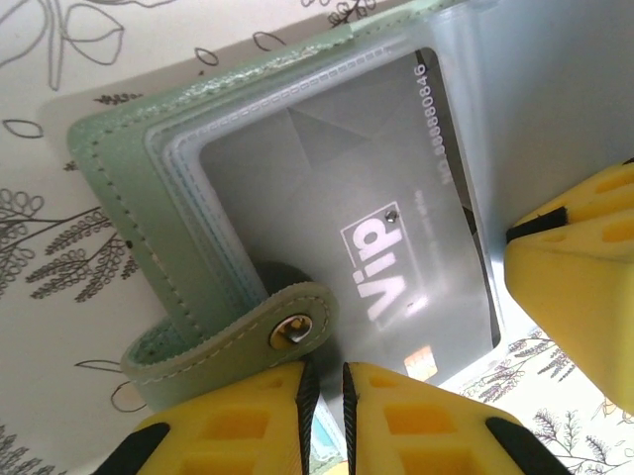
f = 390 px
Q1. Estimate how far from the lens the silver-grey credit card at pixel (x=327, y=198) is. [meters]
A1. 0.082 meters.

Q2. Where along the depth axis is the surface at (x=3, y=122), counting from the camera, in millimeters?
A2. 65 millimeters.

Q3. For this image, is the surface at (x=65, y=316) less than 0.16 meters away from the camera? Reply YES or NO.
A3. YES.

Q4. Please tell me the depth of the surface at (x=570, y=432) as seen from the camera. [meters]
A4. 0.156 meters.

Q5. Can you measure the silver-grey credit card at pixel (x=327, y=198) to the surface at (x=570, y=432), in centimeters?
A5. 15.3 centimeters.

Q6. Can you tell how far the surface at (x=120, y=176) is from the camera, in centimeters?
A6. 7.0 centimeters.

